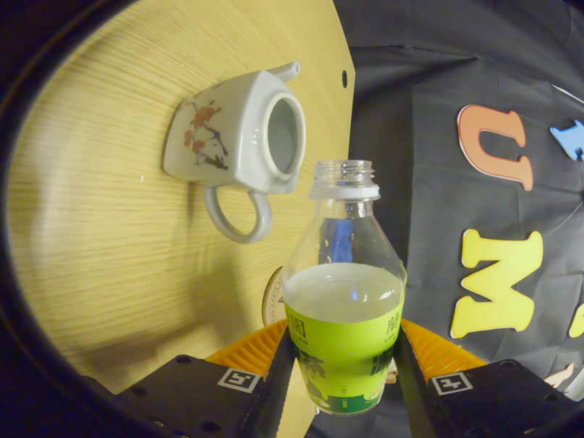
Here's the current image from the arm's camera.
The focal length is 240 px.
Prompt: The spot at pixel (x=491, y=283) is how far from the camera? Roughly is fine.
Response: Approximately 457 mm.

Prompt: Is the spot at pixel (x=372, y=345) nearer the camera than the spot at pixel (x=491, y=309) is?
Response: Yes.

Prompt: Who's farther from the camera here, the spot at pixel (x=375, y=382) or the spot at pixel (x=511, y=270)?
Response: The spot at pixel (x=511, y=270).

